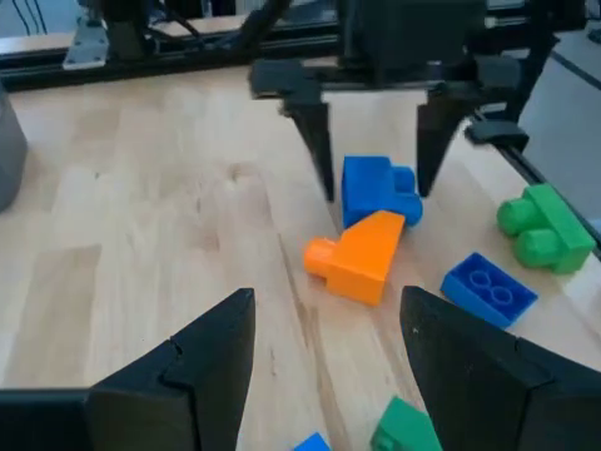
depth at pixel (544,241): 288 mm
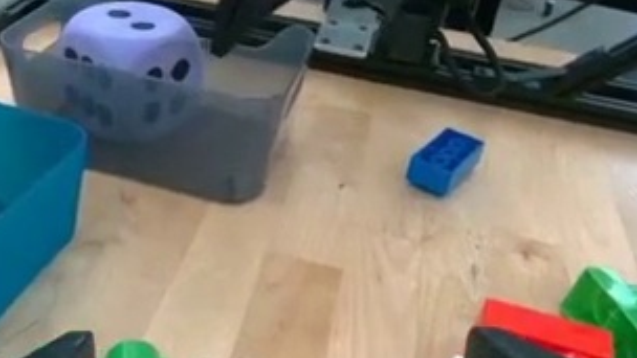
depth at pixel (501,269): 446 mm
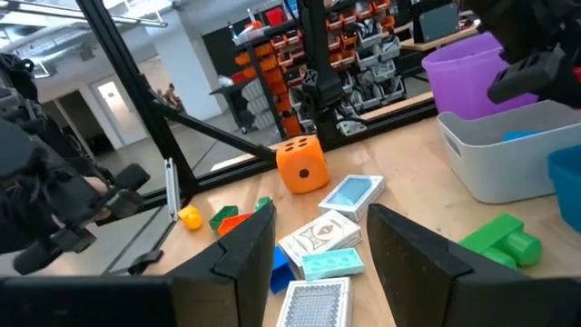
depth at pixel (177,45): 4507 mm
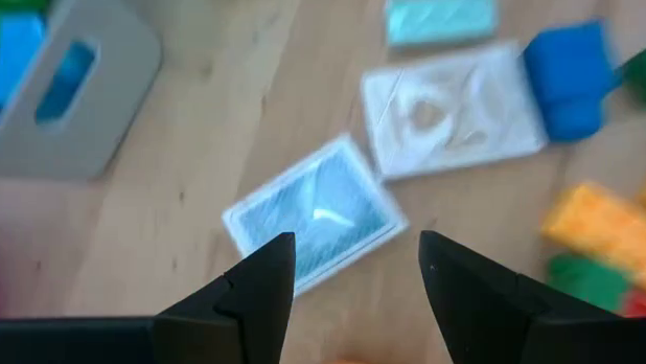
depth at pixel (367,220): 187 mm
